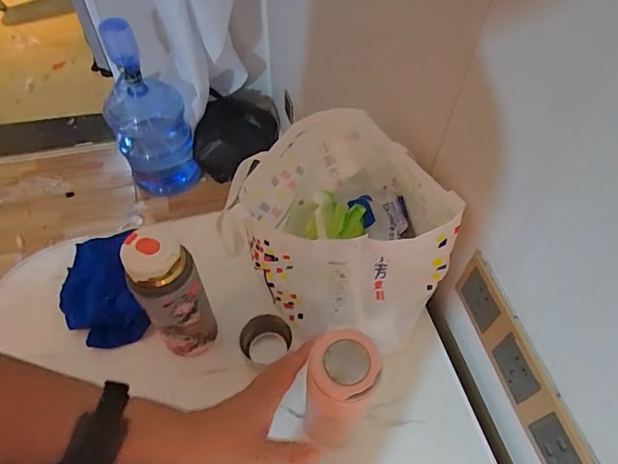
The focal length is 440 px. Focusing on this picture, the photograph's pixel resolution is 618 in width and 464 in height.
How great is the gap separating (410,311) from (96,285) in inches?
17.27

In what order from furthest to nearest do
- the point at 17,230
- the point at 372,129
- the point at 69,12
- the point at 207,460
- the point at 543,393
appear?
the point at 69,12
the point at 17,230
the point at 372,129
the point at 543,393
the point at 207,460

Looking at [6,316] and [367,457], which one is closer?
[367,457]

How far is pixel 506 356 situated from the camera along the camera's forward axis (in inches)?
19.05

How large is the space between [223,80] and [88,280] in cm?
124.5

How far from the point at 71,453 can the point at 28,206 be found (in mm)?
1679

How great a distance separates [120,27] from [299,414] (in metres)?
1.252

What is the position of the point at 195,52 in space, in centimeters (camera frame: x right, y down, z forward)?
(-40.0, -63.8, 159.8)

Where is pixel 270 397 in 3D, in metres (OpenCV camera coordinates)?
(-0.037, 0.161, 0.432)

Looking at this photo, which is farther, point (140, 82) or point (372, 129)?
point (140, 82)

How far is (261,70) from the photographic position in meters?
1.835

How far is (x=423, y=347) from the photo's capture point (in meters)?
0.623

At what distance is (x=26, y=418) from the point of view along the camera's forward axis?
13.66 inches

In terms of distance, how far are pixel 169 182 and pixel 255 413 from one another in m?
1.572

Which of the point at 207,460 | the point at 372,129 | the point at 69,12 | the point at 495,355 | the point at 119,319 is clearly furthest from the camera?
the point at 69,12

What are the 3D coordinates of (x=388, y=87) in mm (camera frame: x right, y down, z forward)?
(328, -595, 1787)

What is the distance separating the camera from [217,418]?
412mm

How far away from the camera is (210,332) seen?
593 millimetres

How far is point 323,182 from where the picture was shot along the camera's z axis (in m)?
0.684

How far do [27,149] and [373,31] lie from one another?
1541 millimetres

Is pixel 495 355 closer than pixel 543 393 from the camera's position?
No

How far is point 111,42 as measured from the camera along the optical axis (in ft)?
4.580

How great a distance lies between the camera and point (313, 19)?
153.8cm
